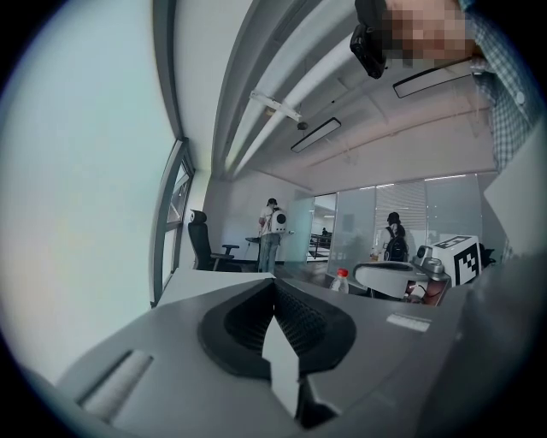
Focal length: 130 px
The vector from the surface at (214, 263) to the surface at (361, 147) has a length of 13.6 feet.
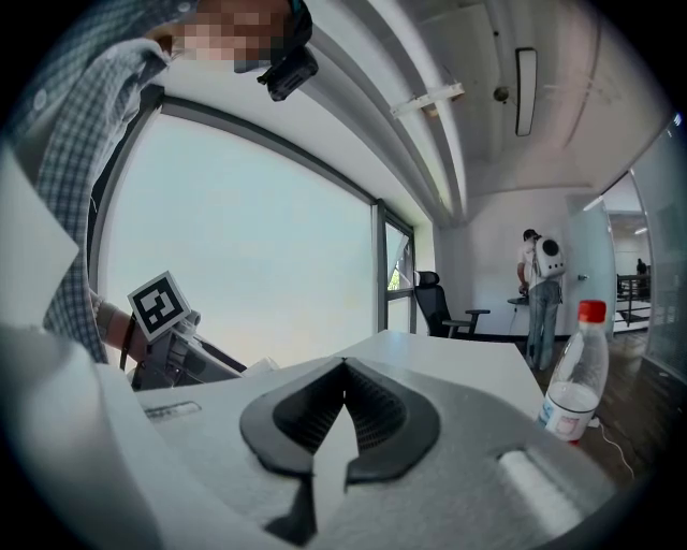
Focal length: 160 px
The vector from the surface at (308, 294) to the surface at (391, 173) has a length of 3.2 feet.
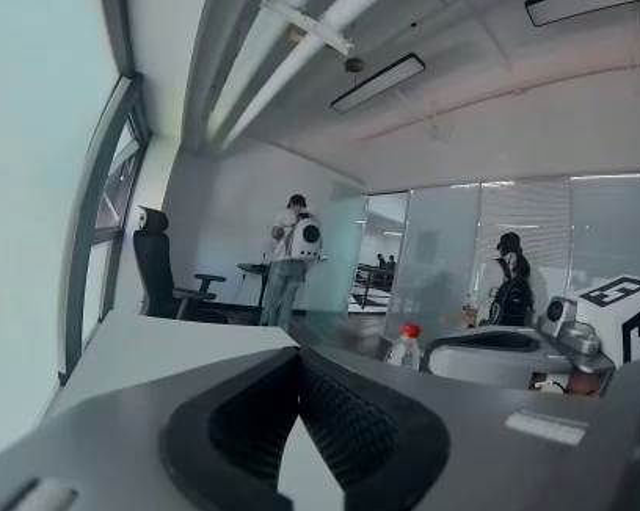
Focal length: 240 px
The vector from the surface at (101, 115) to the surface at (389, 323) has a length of 12.7 feet.
